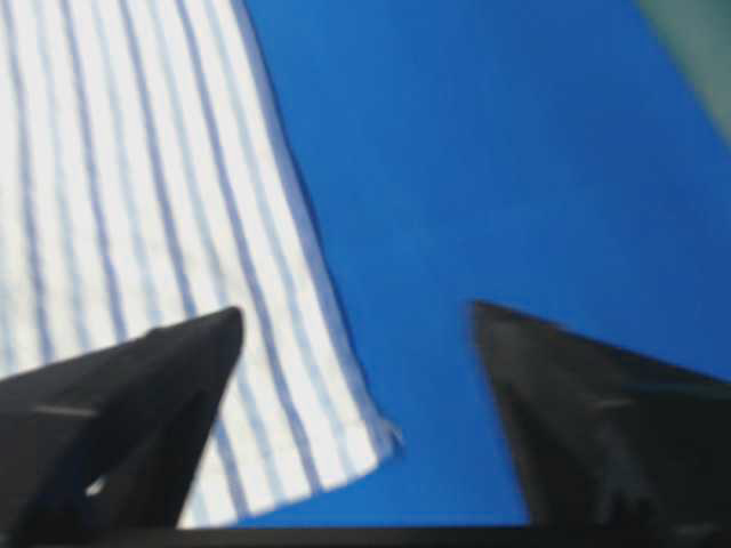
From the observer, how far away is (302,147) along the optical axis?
34.2cm

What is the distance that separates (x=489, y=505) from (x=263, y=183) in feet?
0.54

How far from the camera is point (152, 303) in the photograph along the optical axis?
0.983ft

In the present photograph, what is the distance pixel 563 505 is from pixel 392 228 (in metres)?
0.21

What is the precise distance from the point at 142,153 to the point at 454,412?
17.9 cm

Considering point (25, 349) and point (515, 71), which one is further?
point (515, 71)

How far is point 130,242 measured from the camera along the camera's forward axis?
12.29 inches

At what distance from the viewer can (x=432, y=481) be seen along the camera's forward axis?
27.4cm

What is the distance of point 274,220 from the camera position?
0.32 metres

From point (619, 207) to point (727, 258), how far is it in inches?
2.00

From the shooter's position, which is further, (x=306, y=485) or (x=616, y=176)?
(x=616, y=176)

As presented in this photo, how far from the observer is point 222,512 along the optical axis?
26.5cm

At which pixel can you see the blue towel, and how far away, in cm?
[137,184], 32.6 cm

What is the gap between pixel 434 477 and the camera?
10.82 inches

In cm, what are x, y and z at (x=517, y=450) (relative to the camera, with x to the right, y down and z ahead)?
(2.9, 3.1, 13.9)

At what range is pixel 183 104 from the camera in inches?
13.71

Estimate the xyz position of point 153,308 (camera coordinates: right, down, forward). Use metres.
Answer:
(-0.083, 0.010, 0.298)
